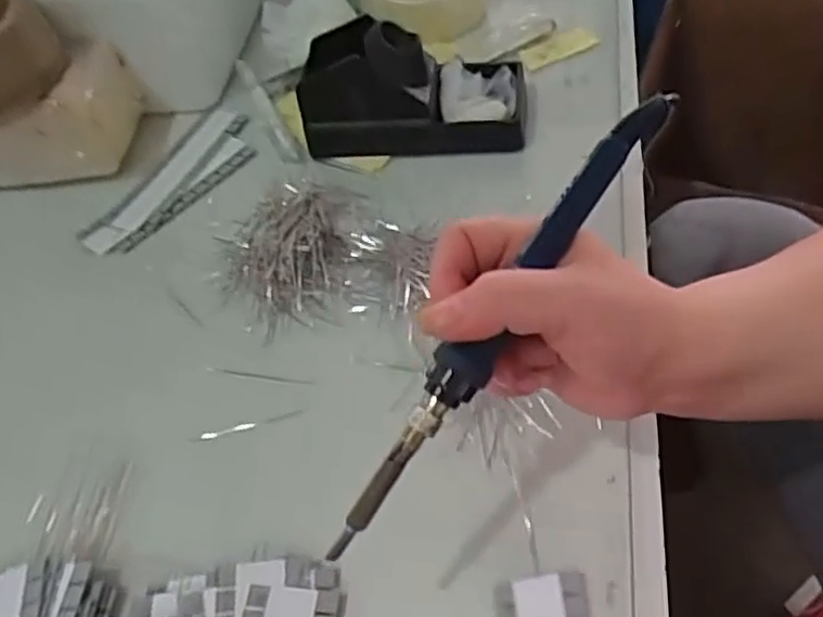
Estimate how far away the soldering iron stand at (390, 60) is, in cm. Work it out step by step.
Opposite edges: (296, 90), (524, 82)
Real size across the view ≈ 15.8 cm
Size in the image = √((524 − 296)² + (90 − 82)²) = 228 px
Focal length ≈ 730 px
Distance = focal length × real size / size in the image = 730 × 15.8 / 228 = 50.6 cm
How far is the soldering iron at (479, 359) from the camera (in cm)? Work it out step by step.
Opposite edges: (673, 109), (330, 550)
Real size across the view ≈ 21.1 cm
Size in the image = √((673 − 330)² + (550 − 109)²) = 559 px
Distance = focal length × real size / size in the image = 730 × 21.1 / 559 = 27.6 cm
